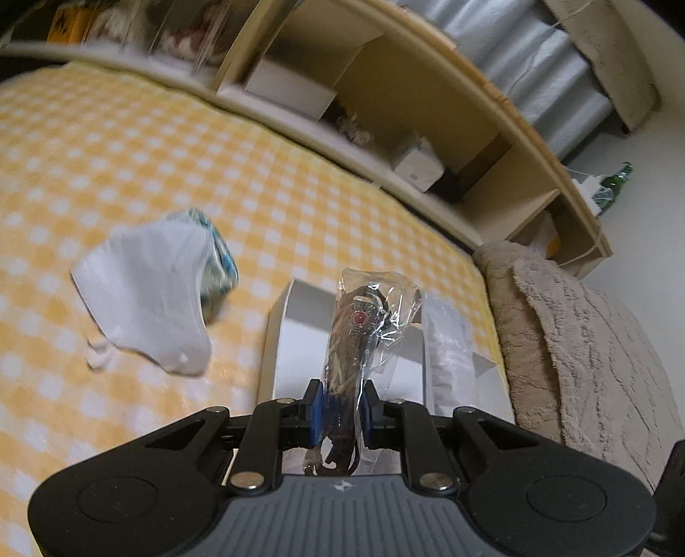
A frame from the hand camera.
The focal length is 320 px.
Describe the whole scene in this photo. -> A black gripper reaches over a surface covered in yellow and white checked cloth, with a clear plastic bag of dark, cable-like contents between its fingers. Behind the bag is a white open box, and a white cloth-like item lies to the left. A wooden shelf unit runs along the back, with beige quilted fabric on the right.
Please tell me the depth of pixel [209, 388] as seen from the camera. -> 231 mm
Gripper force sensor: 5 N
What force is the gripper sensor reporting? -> 5 N
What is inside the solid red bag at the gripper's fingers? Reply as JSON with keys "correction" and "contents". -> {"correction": "the bag is clear plastic, not solid red", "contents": "something dark that looks like a cable"}
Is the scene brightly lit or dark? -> Fairly bright
